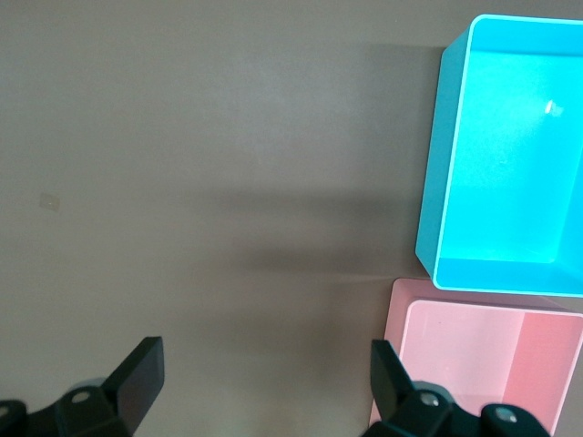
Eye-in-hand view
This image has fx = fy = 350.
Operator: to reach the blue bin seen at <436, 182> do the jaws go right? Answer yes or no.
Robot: Yes
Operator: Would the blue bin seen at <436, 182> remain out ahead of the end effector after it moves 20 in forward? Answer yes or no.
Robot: No
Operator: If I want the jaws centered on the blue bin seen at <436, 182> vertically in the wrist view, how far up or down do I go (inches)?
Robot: Up: 2.9 in
